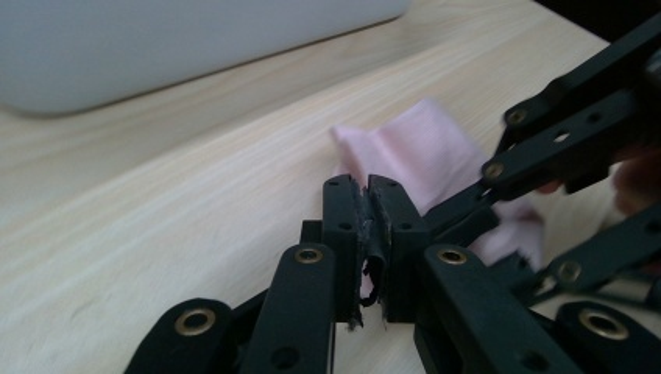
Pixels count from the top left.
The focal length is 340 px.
The distance between the lens and the spot at (558, 228) is 18.5 cm.
Between the spot at (485, 189) and the spot at (258, 173), the one closer to the camera is the spot at (485, 189).
Relative to the camera, the spot at (197, 145) sits at a depth of 16.6 cm.
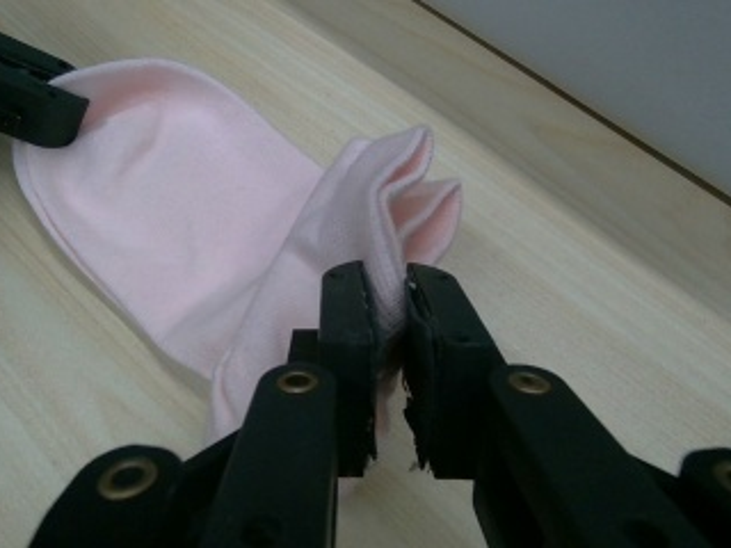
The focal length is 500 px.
The distance between the lens and the spot at (268, 526) is 4.8 cm.
Between the spot at (396, 343) and the spot at (119, 197), the one closer to the camera is the spot at (396, 343).
Relative to the camera, the spot at (325, 377) sits at a depth of 7.0 cm.
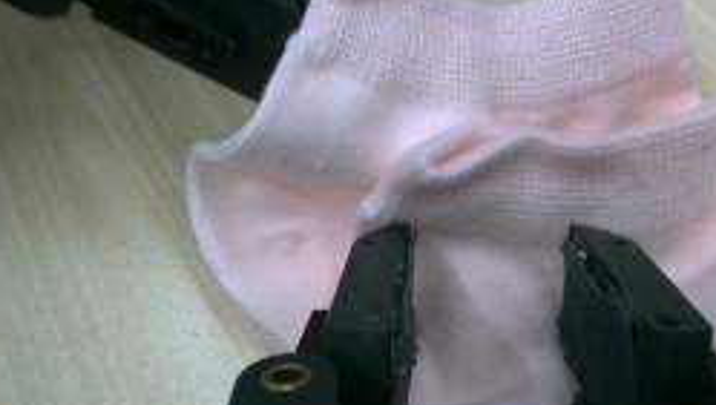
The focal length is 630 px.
The distance between the lens and the spot at (553, 271) is 9.4 cm.
Between the spot at (148, 213) and the spot at (553, 245), the one closer to the camera is the spot at (553, 245).
Relative to the camera, the spot at (84, 15) sits at a depth of 16.7 cm.
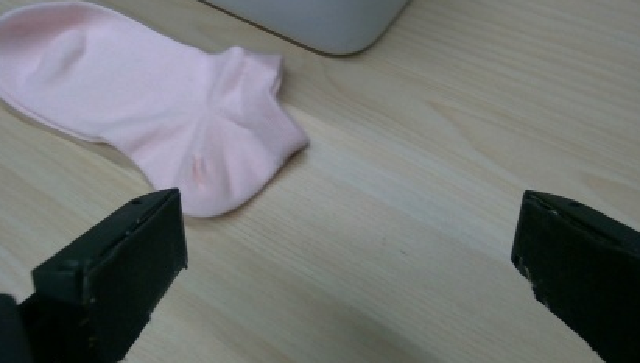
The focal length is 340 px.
The distance between the lens and the spot at (265, 151) is 17.8 cm.
Between the spot at (162, 181) and the spot at (562, 268), the one closer to the camera is the spot at (562, 268).
Relative to the camera, the spot at (248, 16) sits at a depth of 21.7 cm.
